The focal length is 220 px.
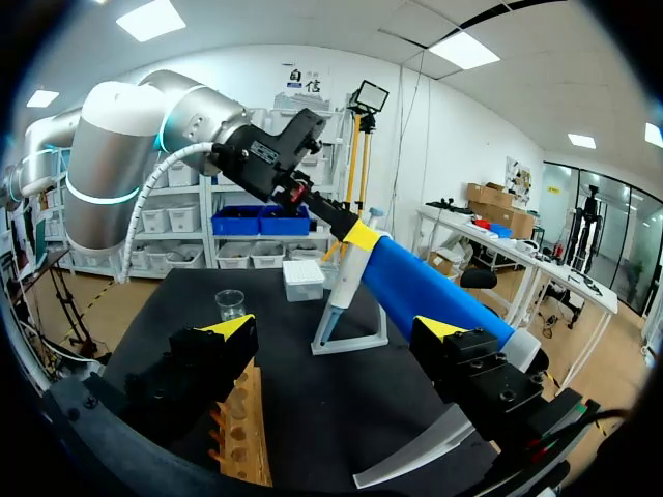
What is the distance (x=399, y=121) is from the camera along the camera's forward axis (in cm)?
228.5

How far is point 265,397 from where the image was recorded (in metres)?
0.29

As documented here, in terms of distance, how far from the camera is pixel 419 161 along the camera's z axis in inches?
99.31

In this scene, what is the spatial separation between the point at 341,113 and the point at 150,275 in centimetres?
243.7

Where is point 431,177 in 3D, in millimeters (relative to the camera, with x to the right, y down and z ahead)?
(1276, -865, 2640)

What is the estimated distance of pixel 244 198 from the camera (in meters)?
2.16

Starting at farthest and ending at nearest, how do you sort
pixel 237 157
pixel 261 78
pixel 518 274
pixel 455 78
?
pixel 518 274
pixel 455 78
pixel 261 78
pixel 237 157

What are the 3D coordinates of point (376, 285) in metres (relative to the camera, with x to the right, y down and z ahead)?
(0.050, 0.053, 0.261)

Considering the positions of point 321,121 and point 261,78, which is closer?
point 321,121

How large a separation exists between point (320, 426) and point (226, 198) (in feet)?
7.58

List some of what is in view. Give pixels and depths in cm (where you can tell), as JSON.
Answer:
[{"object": "pipette", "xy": [340, 294], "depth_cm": 29.5}, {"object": "beaker", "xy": [229, 303]}, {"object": "white box", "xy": [304, 278], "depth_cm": 58.2}]

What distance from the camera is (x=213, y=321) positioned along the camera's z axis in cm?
44.8

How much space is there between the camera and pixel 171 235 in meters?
1.60

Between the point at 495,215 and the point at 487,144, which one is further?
the point at 487,144

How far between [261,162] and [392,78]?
2.81m

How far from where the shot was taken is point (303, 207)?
2.21 meters

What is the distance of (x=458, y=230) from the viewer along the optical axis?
1802 millimetres

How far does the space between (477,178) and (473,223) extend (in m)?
1.58
